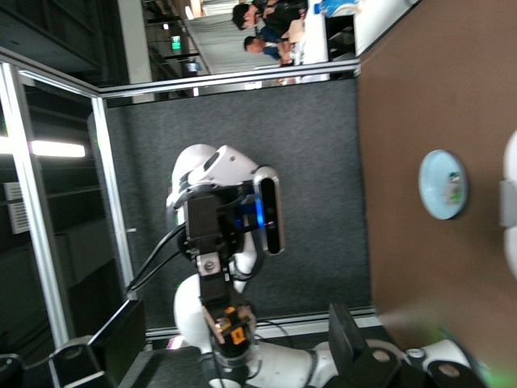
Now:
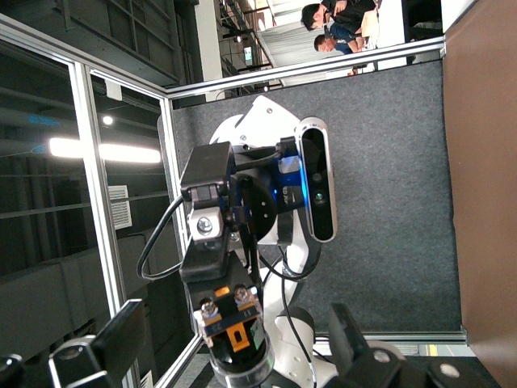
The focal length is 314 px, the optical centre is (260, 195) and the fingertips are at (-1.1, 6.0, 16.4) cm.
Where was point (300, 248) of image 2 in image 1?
[249, 254]
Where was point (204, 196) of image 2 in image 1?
[206, 245]
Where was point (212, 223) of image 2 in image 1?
[214, 264]
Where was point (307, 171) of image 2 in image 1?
[264, 208]
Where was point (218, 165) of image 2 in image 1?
[212, 220]
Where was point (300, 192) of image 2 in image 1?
[254, 218]
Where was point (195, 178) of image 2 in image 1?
[199, 232]
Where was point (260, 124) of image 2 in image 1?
[225, 169]
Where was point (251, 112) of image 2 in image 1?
[219, 161]
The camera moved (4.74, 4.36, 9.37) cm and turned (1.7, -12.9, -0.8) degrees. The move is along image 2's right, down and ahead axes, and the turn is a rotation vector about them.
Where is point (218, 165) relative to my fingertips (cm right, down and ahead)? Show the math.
Same point in image 1: (212, 220)
Lens distortion: small
Without the rotation = (212, 220) rotated by (-1.7, 12.9, 0.8) degrees = (283, 229)
Shift in x = 283 - 218 = 65 px
Pixels from centre = 283 - 260 = 23 px
Depth = (focal length · move right - pixels from centre · move ahead) / shift = (314 · 4.74 - 23 · 9.37) / 65 = (1488.36 - 215.51) / 65 = 1272.85 / 65 = 19.6 cm
Right of the camera = (x - centre x) · depth / focal length = (218 - 260) · 19.6 / 314 = -2.6 cm
Down from the camera = (y - centre y) · depth / focal length = (165 - 195) · 19.6 / 314 = -1.9 cm
Offset = (right, down, depth) - fingertips = (-2.6, -1.9, 19.6) - (-1.1, 6.0, 16.4) = (-1.5, -7.9, 3.2) cm
Is that point where the fingertips would close? no
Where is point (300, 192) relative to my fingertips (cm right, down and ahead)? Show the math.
Same point in image 1: (254, 218)
Lens distortion: small
Without the rotation = (254, 218) rotated by (-1.7, 12.9, 0.8) degrees = (325, 228)
Shift in y = 228 - 192 = 36 px
Pixels from centre = 228 - 195 = 33 px
Depth = (focal length · move down - pixels from centre · move ahead) / shift = (314 · 4.36 - 33 · 9.37) / 36 = (1369.04 - 309.21) / 36 = 1059.83 / 36 = 29.4 cm
Right of the camera = (x - centre x) · depth / focal length = (300 - 260) · 29.4 / 314 = 3.7 cm
Down from the camera = (y - centre y) · depth / focal length = (192 - 195) · 29.4 / 314 = -0.3 cm
Offset = (right, down, depth) - fingertips = (3.7, -0.3, 29.4) - (-1.1, 6.0, 16.4) = (4.8, -6.3, 13.0) cm
Is that point where the fingertips would close? no
